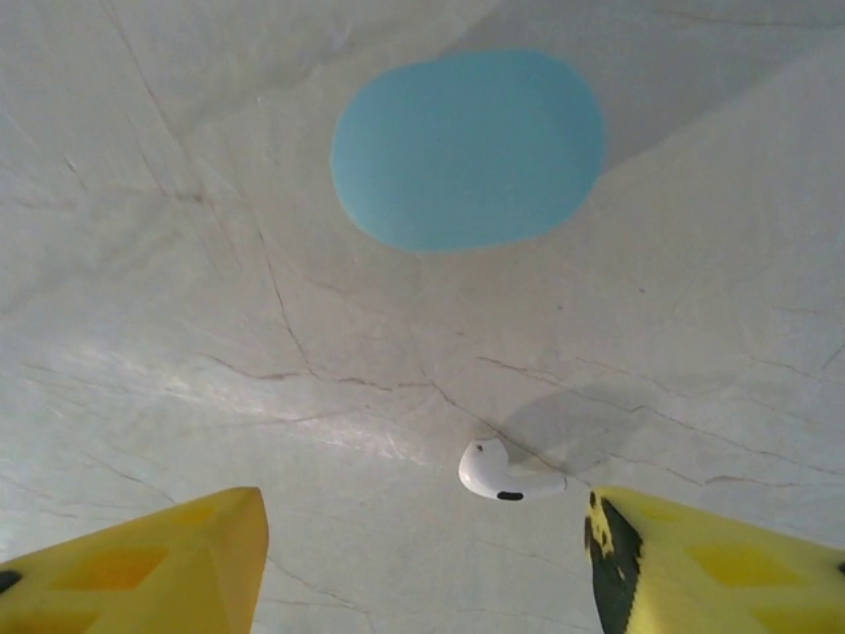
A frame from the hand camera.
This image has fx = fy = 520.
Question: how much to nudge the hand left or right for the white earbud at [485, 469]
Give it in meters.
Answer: right 0.018m

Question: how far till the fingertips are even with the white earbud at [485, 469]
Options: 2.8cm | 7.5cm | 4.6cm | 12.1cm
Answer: 4.6cm

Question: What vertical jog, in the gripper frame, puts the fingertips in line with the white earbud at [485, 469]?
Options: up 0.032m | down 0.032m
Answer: down 0.032m

